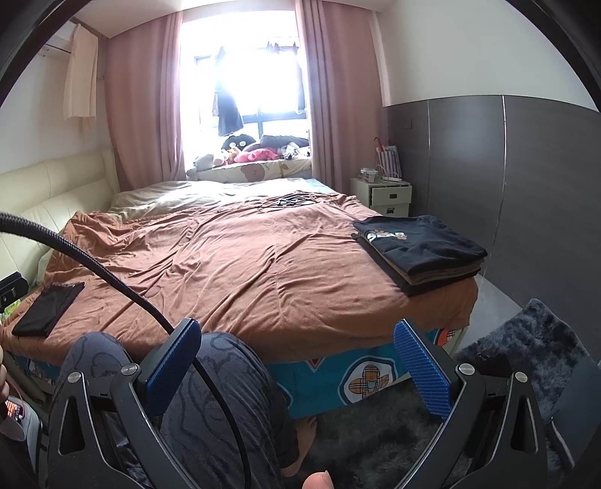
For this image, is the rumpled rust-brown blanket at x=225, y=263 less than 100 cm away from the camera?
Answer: yes
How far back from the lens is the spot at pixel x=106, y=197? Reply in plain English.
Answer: I'd say 142.9 cm.
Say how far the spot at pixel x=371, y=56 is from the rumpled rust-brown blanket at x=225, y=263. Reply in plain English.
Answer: It's about 250.1 cm.
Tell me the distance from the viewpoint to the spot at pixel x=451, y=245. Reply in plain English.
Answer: About 46.5 cm from the camera.
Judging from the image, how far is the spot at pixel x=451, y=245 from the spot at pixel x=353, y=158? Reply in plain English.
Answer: About 191.2 cm.
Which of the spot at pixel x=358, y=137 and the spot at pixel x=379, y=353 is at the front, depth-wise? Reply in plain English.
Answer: The nearer one is the spot at pixel x=379, y=353.
